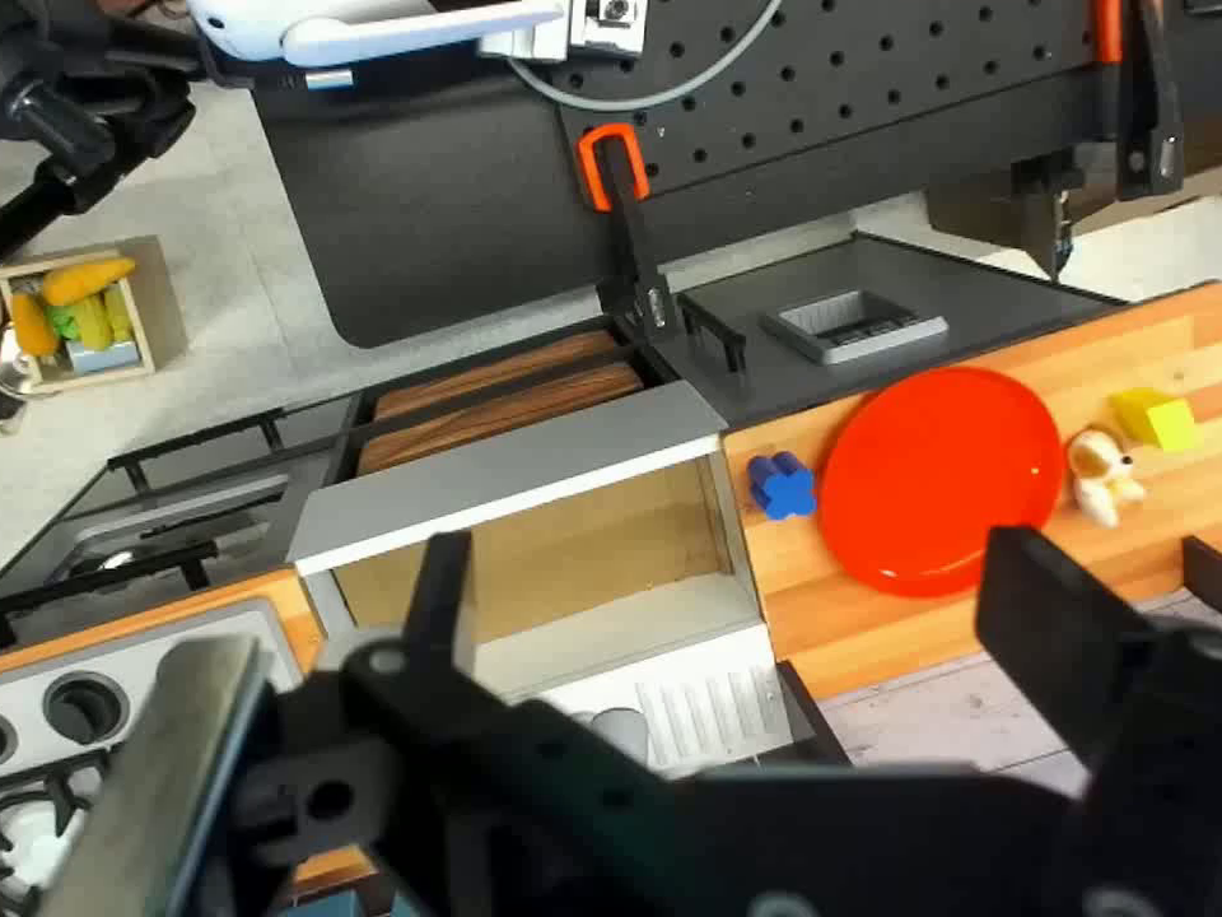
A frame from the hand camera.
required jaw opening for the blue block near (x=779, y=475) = 46 mm
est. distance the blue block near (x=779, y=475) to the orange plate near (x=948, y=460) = 135 mm
